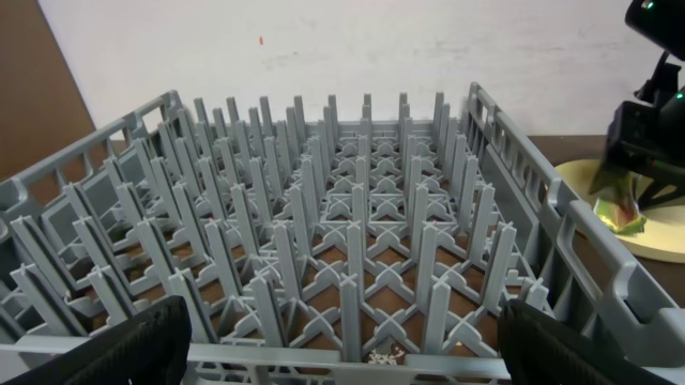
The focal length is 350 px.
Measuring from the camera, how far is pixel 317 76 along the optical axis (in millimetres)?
562

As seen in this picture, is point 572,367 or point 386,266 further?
point 386,266

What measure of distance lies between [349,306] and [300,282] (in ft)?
0.30

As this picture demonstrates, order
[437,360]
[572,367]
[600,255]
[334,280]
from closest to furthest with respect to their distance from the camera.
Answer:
1. [572,367]
2. [437,360]
3. [600,255]
4. [334,280]

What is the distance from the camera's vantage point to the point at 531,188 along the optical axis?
0.31 meters

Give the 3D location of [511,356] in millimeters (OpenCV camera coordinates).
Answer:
(43, 42, 89)

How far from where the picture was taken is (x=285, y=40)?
1.764ft

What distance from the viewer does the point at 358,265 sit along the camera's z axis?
276mm

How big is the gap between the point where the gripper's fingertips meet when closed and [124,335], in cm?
5.1

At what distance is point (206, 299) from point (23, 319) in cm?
14.6

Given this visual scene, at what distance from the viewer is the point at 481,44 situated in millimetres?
518

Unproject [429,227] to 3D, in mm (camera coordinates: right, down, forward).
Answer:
(58, 24, 238)

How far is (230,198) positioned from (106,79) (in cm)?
37.2

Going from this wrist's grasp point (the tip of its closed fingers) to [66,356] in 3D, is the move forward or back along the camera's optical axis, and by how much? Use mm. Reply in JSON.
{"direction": "back", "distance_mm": 34}

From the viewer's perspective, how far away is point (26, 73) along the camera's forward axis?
0.53m

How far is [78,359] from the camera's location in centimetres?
6.0

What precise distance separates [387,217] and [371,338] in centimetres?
15.7

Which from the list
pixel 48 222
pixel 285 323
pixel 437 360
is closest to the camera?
pixel 437 360

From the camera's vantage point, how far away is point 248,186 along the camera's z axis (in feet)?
1.53

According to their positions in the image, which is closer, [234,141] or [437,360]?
[437,360]

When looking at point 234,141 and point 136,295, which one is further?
point 234,141

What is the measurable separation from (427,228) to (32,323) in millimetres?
334

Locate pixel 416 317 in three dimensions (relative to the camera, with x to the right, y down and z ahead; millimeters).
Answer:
(57, 99, 277)

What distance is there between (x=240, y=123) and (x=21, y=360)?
413mm

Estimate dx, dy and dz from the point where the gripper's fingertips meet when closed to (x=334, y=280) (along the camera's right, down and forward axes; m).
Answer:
(-0.008, 0.042, 0.205)

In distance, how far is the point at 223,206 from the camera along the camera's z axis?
1.258 ft

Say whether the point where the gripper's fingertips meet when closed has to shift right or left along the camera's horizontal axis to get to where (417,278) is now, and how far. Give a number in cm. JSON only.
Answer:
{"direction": "right", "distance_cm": 5.7}
